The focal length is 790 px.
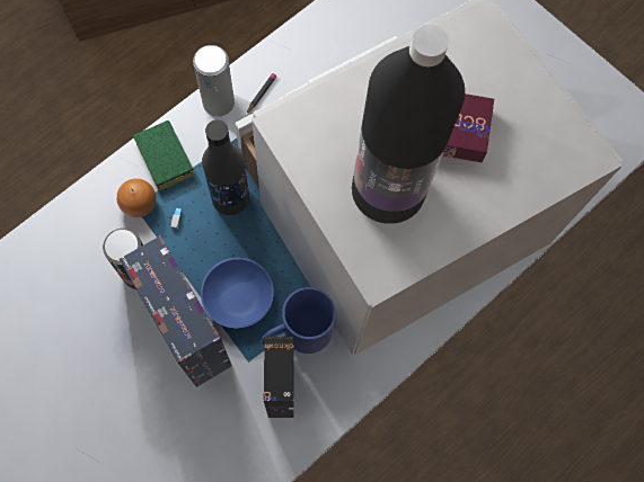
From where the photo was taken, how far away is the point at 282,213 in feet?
3.63

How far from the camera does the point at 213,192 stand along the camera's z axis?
3.812 ft

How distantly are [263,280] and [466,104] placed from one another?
41.2 centimetres

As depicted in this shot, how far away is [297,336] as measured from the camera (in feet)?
3.52

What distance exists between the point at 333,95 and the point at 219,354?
1.211ft

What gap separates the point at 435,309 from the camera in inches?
47.10

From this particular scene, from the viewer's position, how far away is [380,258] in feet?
3.02

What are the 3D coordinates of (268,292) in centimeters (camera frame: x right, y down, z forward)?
(-7.9, 7.6, 117.7)

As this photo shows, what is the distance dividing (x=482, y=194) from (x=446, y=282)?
0.441 ft

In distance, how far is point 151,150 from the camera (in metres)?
1.24

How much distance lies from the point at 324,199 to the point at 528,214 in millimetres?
239

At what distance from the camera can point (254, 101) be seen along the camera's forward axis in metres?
1.29

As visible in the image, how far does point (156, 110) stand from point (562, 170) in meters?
1.53

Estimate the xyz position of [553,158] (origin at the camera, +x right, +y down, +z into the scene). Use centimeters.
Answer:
(27.6, -9.9, 96.9)

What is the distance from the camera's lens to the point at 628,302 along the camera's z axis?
2.12 m

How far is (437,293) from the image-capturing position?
1067 mm

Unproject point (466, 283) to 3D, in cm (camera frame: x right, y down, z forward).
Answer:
(20.2, 6.0, 113.0)

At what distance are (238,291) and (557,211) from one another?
471 mm
